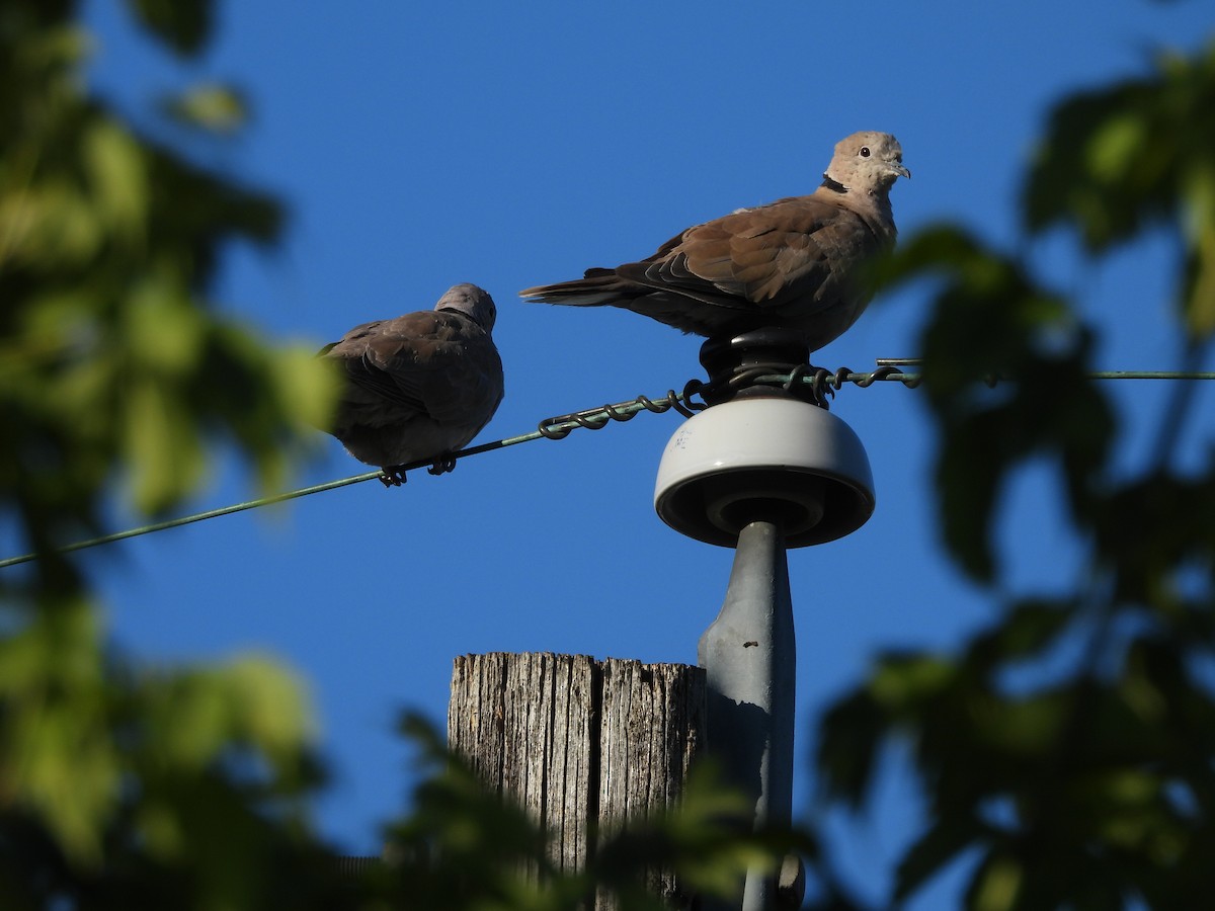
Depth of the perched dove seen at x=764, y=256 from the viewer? 1.70m
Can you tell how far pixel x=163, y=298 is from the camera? 0.84m
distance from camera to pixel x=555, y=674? 1.23m
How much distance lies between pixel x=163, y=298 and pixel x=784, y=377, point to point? 0.61m
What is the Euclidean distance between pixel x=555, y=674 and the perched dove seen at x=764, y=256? 0.55m
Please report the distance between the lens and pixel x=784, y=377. 1.39m
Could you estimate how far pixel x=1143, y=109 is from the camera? 0.86m
